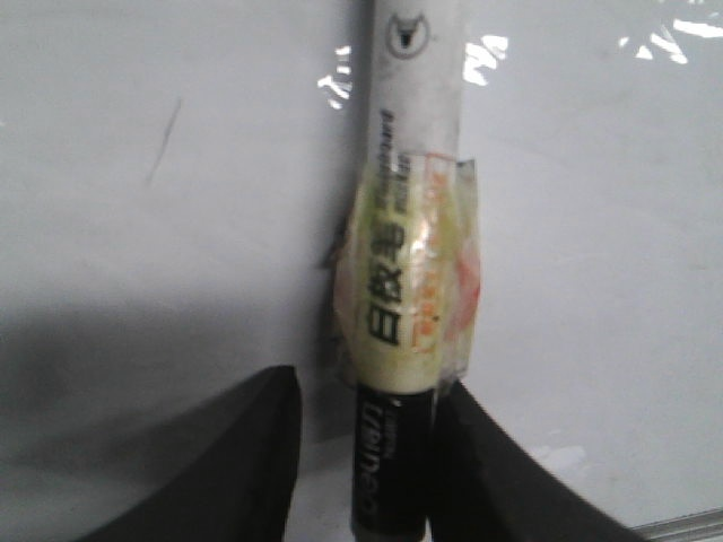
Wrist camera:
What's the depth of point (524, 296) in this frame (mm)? roughly 130 mm
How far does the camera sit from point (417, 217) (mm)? roughly 87 mm
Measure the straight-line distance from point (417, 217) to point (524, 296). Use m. roughly 0.054 m
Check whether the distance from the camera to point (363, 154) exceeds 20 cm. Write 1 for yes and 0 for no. 0
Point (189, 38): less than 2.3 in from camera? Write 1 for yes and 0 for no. 0
